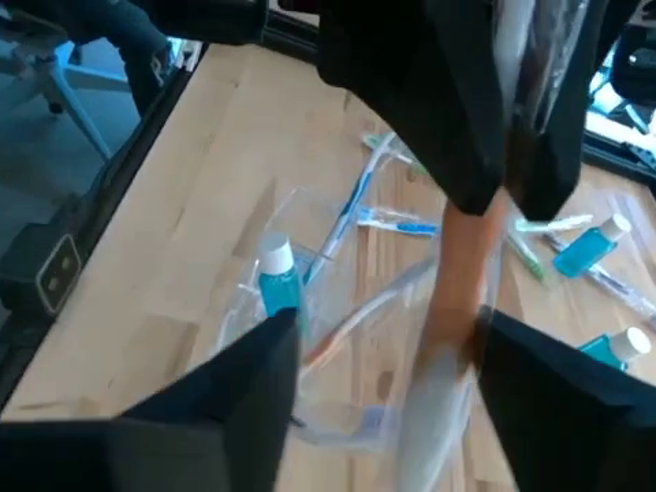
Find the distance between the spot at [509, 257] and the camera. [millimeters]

493 millimeters

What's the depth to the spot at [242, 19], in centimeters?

13.1 centimeters

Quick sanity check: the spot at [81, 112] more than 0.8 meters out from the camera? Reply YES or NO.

YES

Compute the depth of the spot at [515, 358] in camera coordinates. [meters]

0.079 meters

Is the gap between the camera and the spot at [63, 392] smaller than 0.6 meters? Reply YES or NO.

YES

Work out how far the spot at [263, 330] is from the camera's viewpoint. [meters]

0.090 meters

